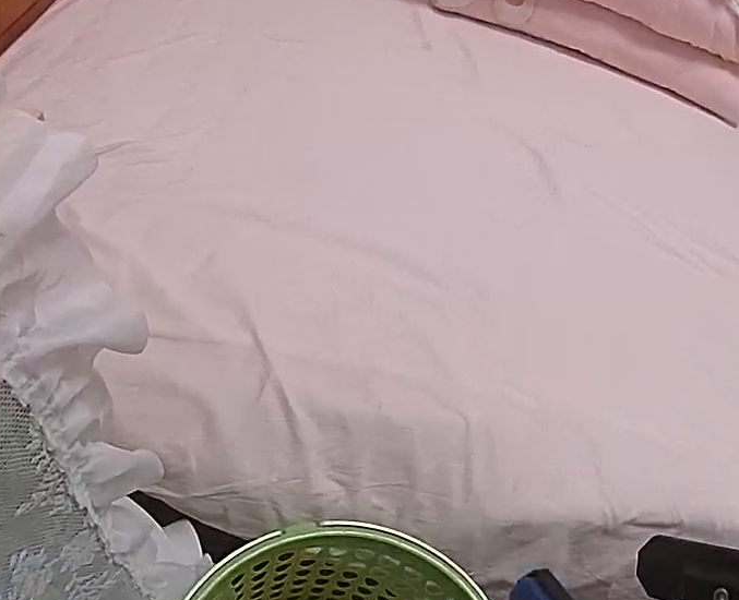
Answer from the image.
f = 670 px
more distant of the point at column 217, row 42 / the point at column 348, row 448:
point at column 217, row 42
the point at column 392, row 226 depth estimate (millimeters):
731
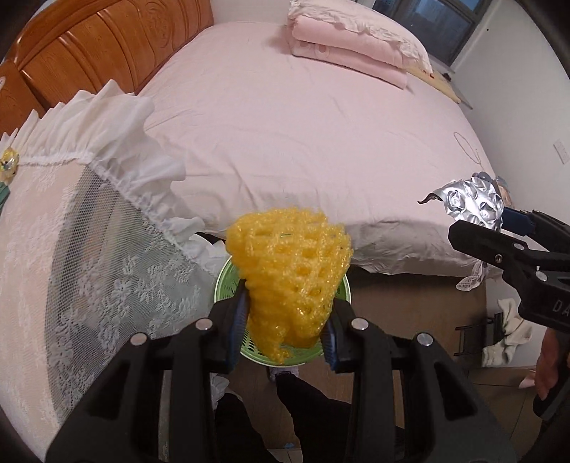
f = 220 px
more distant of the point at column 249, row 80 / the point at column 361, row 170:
point at column 249, row 80
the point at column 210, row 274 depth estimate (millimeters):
405
